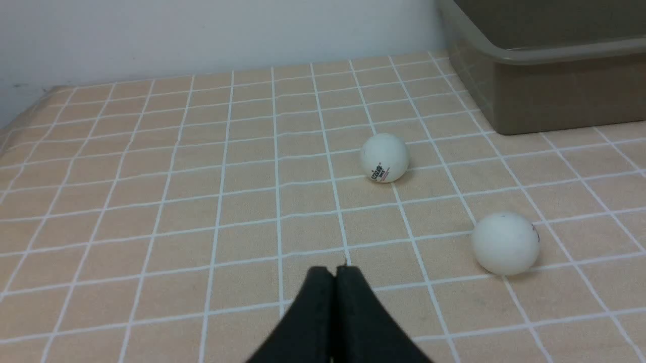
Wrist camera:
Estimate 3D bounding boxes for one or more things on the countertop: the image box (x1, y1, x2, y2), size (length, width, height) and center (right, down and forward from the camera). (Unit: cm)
1. white ball: [471, 212, 540, 275]; [3.7, 2.7, 3.6]; [11.4, 4.4, 28.8] cm

